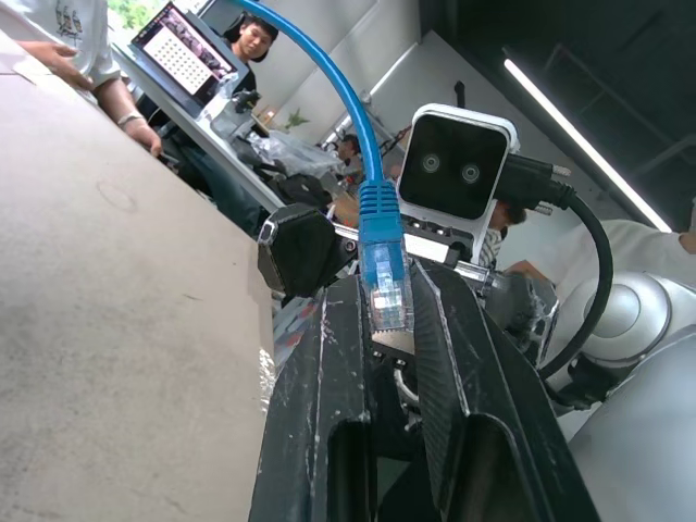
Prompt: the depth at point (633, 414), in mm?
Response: 240 mm

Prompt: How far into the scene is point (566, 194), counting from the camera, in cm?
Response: 18.2 cm

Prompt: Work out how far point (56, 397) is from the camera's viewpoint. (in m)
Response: 0.237 m

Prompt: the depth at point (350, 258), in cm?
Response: 18.3 cm

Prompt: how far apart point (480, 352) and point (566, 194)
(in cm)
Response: 14.3 cm

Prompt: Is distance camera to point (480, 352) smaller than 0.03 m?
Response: no

